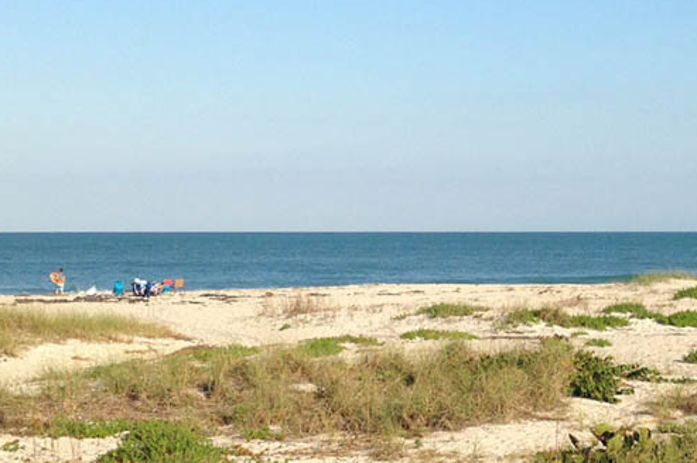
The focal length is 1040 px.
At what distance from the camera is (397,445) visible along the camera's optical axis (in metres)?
12.0

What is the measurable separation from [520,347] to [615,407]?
3393 mm

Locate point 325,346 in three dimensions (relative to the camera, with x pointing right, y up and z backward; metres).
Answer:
(-0.36, -2.10, -19.23)

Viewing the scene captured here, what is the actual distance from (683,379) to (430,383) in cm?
408

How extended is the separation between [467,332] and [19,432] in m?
11.5

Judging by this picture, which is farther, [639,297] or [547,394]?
[639,297]

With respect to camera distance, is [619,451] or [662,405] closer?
[619,451]

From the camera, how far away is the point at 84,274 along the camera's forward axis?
83.3m

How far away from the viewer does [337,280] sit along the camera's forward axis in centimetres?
6786

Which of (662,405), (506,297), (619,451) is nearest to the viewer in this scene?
(619,451)

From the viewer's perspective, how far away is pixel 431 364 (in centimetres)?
1594

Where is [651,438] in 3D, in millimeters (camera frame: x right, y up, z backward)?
(2960, -2034, -9952)

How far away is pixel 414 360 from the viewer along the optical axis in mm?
16836

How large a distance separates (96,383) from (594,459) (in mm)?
10220

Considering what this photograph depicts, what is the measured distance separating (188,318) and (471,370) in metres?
19.0

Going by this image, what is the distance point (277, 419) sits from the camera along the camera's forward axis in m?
13.6

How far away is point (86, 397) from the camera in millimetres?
15976

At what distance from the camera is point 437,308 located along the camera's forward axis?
27932 mm

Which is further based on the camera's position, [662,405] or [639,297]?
[639,297]

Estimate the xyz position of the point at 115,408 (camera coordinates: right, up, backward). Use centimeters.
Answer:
(-319, -248, -1517)

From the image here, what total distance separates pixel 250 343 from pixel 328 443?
13.3m

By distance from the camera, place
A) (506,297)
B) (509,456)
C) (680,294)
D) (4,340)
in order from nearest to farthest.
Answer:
(509,456), (4,340), (680,294), (506,297)

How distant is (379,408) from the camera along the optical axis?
44.1ft
